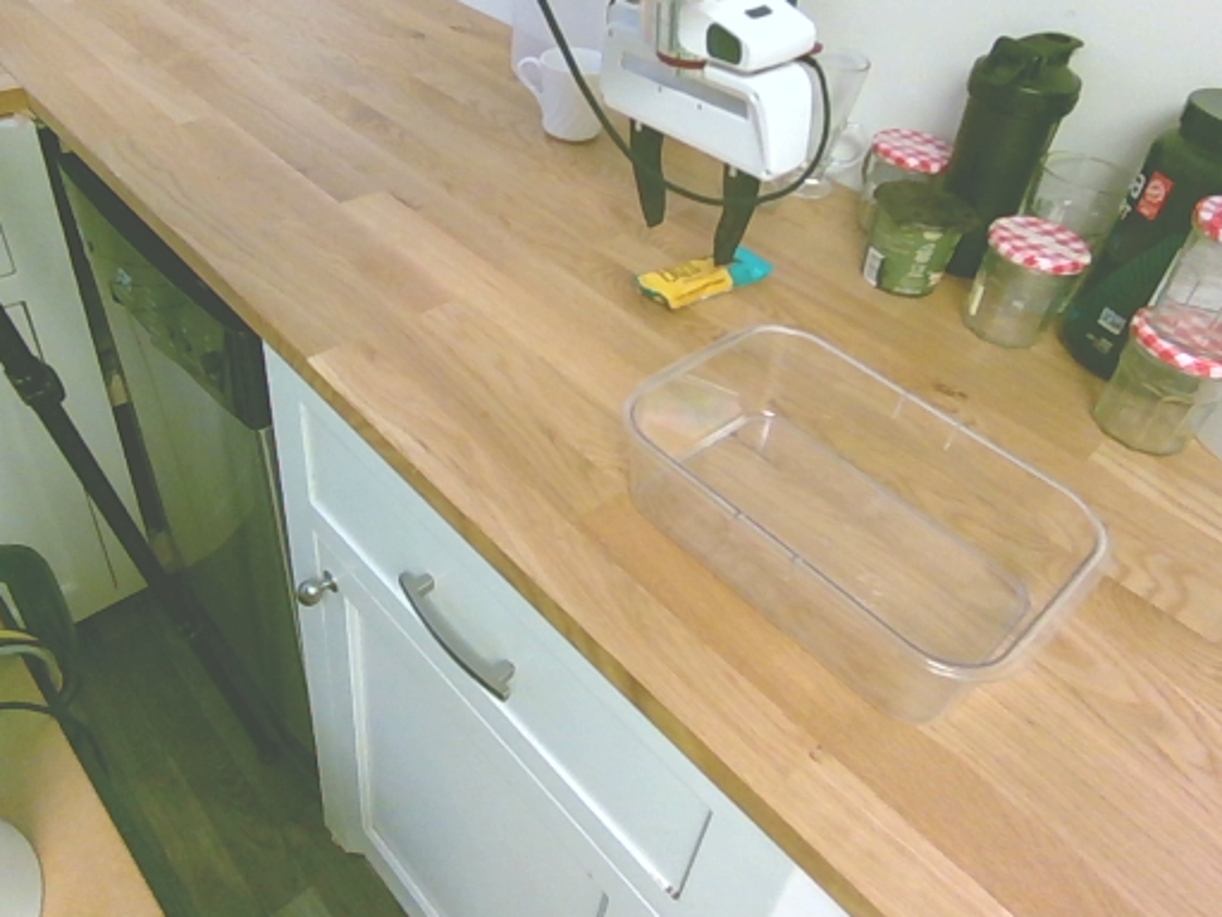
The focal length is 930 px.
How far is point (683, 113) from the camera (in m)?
0.71
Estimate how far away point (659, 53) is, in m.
0.69
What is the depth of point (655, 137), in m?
0.76
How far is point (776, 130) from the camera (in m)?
0.64
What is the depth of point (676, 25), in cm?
64.3
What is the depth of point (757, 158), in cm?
66.1
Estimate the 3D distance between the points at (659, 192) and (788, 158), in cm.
16.3
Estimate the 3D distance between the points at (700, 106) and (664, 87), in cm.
4.0
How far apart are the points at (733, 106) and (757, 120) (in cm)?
2.8
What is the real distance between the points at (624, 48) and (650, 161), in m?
0.09
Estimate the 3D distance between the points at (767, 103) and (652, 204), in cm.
18.8
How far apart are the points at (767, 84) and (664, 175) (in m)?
0.18
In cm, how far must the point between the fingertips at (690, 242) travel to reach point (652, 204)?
4.7
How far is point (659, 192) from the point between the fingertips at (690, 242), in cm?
5.1
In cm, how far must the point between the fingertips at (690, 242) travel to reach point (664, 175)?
6.1
